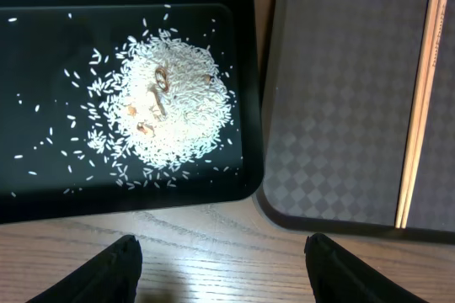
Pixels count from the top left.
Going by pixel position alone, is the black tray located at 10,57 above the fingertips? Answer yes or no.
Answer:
Yes.
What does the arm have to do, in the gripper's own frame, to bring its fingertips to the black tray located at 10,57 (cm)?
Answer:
left 18.5 / up 4.2 / forward 17.9
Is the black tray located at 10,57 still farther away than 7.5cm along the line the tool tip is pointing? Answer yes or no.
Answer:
Yes.
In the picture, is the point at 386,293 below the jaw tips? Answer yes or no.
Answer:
Yes.
